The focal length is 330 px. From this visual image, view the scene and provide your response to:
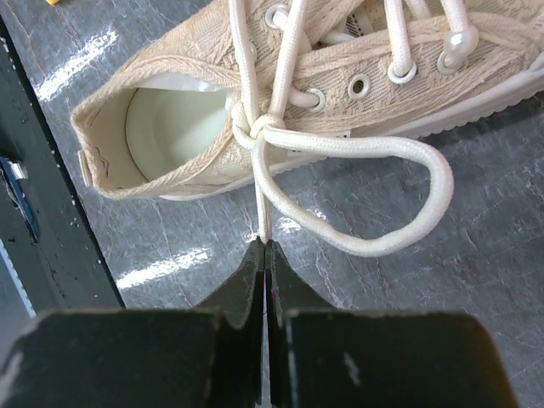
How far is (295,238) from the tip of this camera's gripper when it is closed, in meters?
0.06

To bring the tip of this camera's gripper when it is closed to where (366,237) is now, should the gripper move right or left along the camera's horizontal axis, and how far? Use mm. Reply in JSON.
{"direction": "right", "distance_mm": 56}

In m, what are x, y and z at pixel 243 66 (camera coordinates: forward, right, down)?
(0.107, -0.009, -0.045)

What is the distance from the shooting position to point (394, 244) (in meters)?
0.08

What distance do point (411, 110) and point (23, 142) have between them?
1.003 ft

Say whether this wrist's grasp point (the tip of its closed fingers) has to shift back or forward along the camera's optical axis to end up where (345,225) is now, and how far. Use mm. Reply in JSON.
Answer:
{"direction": "forward", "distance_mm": 42}

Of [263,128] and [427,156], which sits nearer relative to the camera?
[427,156]

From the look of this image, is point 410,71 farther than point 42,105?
No

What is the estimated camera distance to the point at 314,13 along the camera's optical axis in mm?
110

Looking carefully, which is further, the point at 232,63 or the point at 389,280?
the point at 389,280

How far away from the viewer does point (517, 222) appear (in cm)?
15.8

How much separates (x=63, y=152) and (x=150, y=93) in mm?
159

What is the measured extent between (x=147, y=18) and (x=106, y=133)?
10.7 cm

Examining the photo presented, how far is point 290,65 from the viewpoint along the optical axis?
0.351 ft

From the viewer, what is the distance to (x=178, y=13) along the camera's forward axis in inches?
7.95

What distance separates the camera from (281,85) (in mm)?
108

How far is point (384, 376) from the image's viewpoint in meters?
0.03

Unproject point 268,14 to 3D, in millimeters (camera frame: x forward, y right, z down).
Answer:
(110, -1, -64)

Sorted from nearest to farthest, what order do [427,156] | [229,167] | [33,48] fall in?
[427,156], [229,167], [33,48]

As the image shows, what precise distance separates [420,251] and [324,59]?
0.12 meters

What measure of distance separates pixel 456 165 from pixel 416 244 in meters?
0.05

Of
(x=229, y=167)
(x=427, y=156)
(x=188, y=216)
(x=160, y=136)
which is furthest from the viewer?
(x=188, y=216)

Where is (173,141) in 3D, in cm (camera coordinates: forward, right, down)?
(16.2, -4.7, -3.1)

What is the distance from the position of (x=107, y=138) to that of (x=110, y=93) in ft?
0.07

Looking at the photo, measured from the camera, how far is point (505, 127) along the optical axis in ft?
0.50

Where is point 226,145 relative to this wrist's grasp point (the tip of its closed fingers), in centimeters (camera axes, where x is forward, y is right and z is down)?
(-1.8, -1.5, -4.4)

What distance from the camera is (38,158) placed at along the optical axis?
0.910 ft
